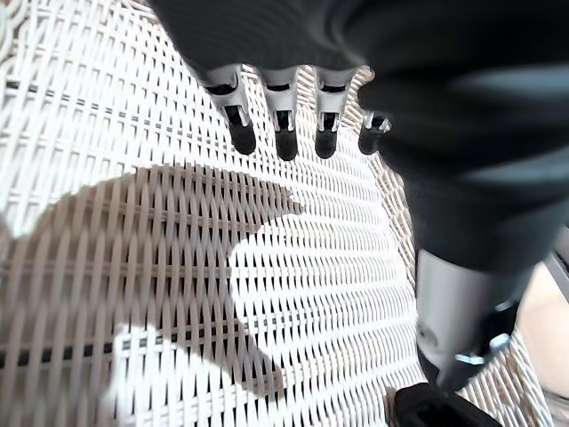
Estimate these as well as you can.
Tell me the distance from the viewpoint to point <189, 171>.
[1] 7 inches
[2] 3 inches
Answer: [1]
For this image, is the camera closer to point <335, 401> or not, when compared with point <489, 325>?
[1] Yes
[2] No
Answer: [2]
How much is the distance from point <189, 171> to point <33, 161>? (Unit: inches) Round it.
Answer: 3 inches
distance camera point <382, 212>
[1] 17 inches
[2] 5 inches
[3] 8 inches
[4] 11 inches
Answer: [4]
